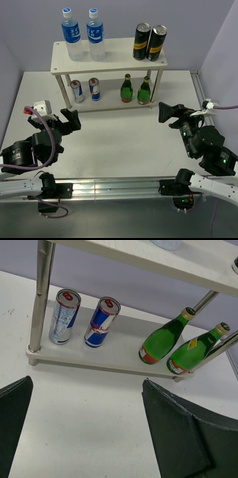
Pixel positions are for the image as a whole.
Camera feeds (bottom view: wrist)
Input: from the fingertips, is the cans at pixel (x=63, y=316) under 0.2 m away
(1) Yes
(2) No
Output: (2) No
